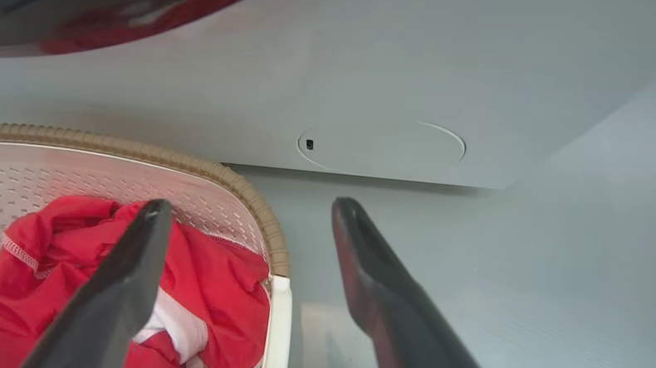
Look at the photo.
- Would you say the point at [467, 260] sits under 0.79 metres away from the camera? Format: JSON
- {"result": true}
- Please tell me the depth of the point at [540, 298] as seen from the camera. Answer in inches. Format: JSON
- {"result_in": 13.5}
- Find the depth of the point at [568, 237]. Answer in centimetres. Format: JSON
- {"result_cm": 35.8}
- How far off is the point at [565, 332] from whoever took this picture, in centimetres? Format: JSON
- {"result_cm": 33.2}
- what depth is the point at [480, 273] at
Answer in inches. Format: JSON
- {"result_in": 13.8}
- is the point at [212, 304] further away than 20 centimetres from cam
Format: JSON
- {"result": true}
